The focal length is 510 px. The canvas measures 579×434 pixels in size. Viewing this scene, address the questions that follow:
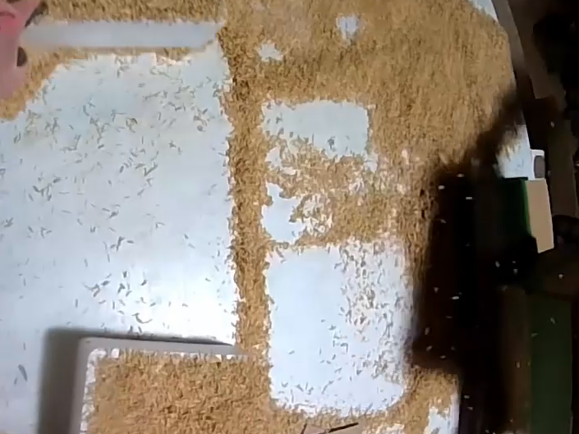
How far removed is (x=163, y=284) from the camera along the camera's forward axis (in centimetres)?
49.8

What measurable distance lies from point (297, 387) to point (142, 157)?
1.048ft

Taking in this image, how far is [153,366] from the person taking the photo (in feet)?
1.356

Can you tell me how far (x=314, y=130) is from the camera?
2.031 feet

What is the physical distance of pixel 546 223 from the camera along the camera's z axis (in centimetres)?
85.1

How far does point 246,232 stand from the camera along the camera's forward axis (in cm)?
55.1

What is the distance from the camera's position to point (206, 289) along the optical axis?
20.64 inches

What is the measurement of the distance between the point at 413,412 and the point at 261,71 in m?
0.501

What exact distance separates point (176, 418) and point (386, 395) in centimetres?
34.0

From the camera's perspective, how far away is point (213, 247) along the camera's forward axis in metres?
0.531

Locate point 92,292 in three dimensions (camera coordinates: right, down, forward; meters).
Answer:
(-0.189, 0.074, 0.456)

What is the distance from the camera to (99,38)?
1.548 ft

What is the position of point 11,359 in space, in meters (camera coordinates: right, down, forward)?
(-0.257, 0.137, 0.408)

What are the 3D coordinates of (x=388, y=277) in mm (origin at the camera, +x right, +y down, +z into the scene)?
(137, 77, 670)

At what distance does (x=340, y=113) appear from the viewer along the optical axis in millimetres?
647
